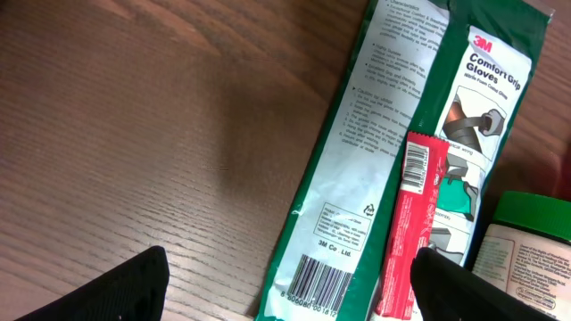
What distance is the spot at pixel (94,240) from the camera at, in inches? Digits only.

7.3

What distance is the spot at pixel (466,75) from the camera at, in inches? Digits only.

8.0

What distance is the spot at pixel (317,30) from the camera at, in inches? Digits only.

8.0

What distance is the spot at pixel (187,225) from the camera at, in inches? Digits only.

7.6

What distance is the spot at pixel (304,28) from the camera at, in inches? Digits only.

7.9

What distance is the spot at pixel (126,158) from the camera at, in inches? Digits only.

7.4

